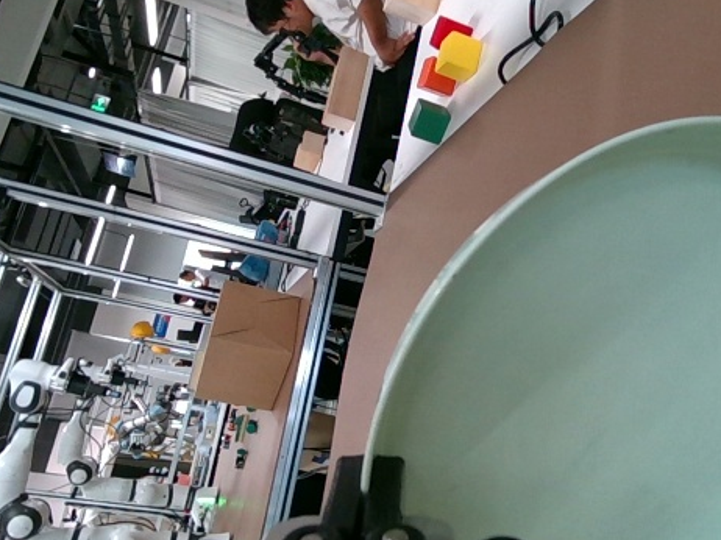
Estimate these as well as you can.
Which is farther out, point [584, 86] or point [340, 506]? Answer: Point [584, 86] lies farther out.
